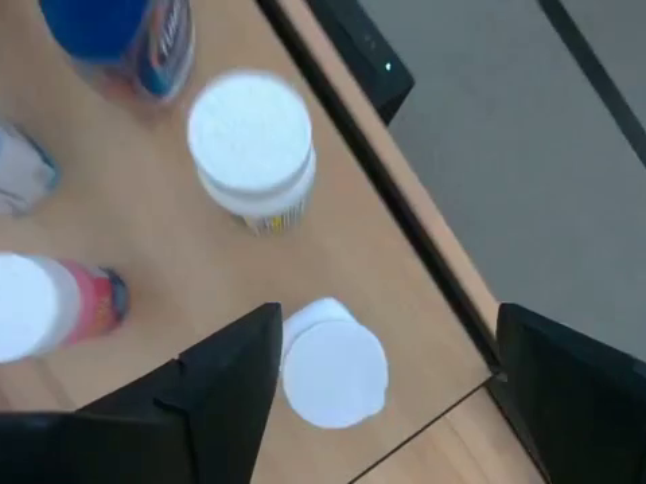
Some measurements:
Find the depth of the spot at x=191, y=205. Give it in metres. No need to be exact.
About 0.24 metres

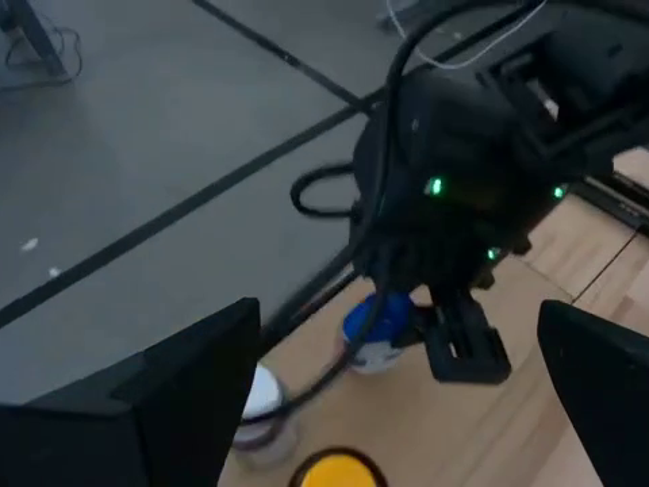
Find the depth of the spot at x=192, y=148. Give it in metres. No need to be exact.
About 2.00 metres

